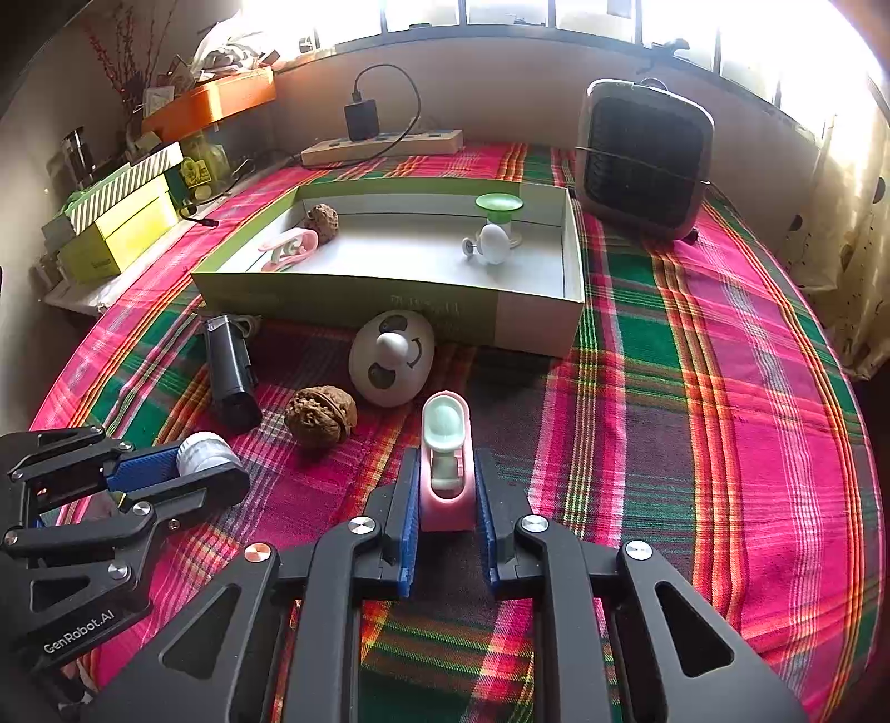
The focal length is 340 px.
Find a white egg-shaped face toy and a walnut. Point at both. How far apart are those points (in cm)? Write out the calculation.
White egg-shaped face toy: pixel (392, 356), depth ~ 14.2 cm
Walnut: pixel (321, 415), depth ~ 12.5 cm
Offset across the image ~ 3.4 cm
Depth offset = 14.2 - 12.5 = 1.7 cm
Straight-line distance = sqrt(offset across the image**2 + depth offset**2) = sqrt(3.4**2 + 1.7**2) = 3.8 cm
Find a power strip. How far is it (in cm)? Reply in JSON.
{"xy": [380, 141], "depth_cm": 41.7}
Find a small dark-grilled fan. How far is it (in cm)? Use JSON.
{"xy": [645, 158], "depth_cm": 19.7}
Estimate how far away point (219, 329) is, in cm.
15.7
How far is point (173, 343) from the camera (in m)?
0.196
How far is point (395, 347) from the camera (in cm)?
14.2
